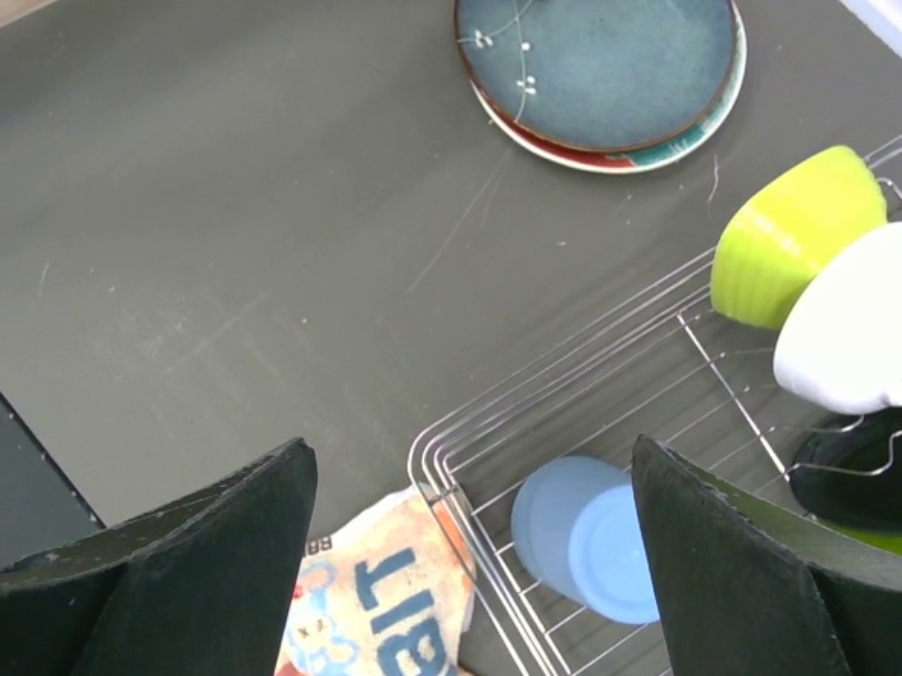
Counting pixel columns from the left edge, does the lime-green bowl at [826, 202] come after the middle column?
yes
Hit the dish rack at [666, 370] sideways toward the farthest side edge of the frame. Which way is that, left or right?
left
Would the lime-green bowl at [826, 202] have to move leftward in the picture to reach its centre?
yes
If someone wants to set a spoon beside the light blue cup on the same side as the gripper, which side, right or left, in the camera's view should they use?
left
